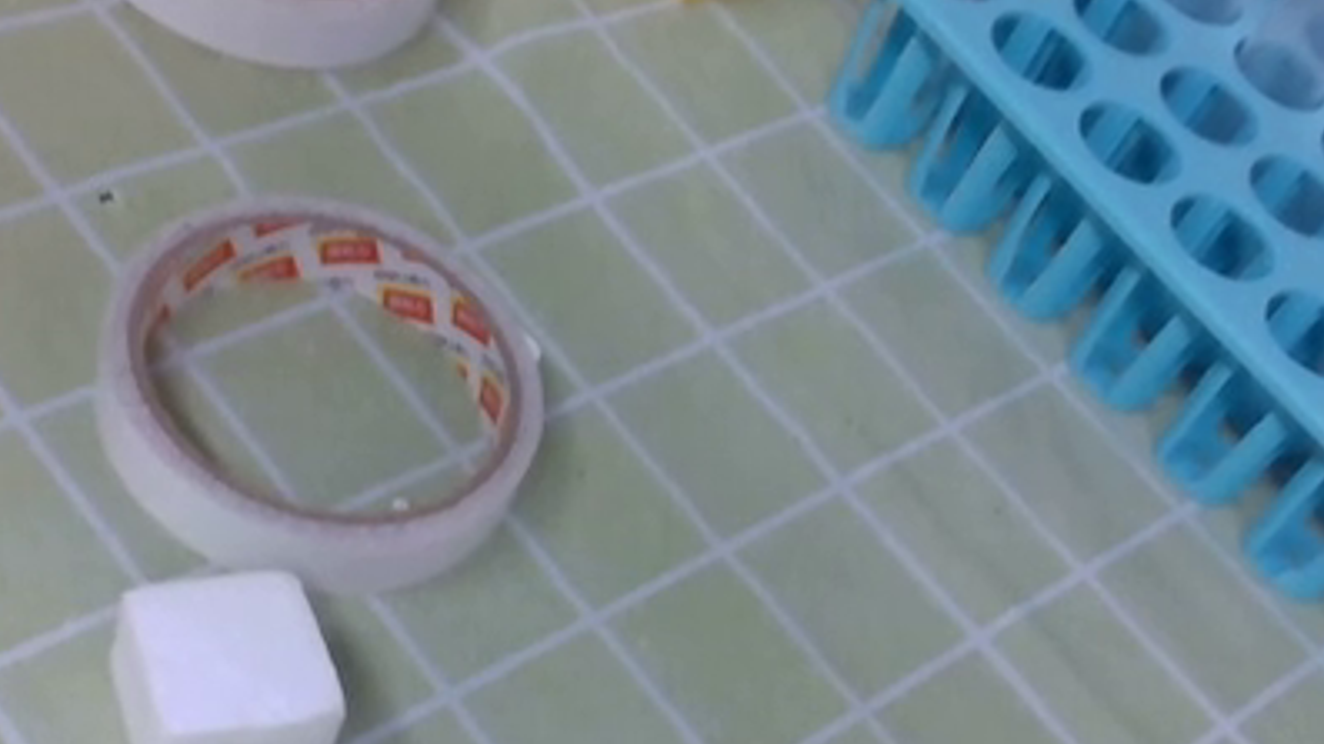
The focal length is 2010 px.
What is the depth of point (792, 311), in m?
0.505
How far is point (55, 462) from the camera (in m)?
0.415
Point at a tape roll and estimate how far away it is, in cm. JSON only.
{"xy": [278, 241], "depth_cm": 44.9}
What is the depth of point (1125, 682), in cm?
47.4
